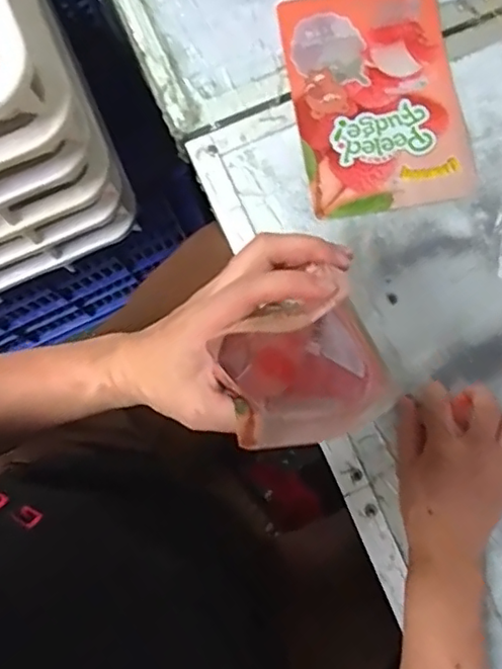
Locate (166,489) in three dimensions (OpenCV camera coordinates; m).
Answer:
(-0.074, 0.137, 0.548)

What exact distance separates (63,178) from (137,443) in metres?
0.26

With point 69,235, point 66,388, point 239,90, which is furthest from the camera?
point 69,235

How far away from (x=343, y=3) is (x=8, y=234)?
1.340ft

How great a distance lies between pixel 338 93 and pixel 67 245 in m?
0.36

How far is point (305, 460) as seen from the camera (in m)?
1.12

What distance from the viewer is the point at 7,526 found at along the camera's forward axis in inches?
19.40

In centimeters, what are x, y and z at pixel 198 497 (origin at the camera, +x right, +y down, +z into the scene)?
(-4.6, 14.7, 55.8)

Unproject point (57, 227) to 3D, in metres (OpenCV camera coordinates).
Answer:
(-0.211, -0.118, 0.682)

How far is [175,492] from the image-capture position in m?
0.55

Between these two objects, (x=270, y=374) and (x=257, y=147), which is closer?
(x=270, y=374)

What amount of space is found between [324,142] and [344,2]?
148mm

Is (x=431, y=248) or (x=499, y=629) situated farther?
(x=431, y=248)

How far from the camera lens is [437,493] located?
45.3 cm

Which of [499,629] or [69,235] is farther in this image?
[69,235]

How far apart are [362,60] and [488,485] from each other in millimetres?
414

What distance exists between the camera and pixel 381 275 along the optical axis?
541mm

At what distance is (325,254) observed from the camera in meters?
0.35

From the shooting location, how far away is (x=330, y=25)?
0.58 meters

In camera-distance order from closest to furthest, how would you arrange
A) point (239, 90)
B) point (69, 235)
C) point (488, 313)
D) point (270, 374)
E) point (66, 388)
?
point (66, 388) → point (270, 374) → point (488, 313) → point (239, 90) → point (69, 235)

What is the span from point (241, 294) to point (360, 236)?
25.1 cm

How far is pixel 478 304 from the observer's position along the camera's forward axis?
1.734ft

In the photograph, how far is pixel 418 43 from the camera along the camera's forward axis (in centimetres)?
57.6
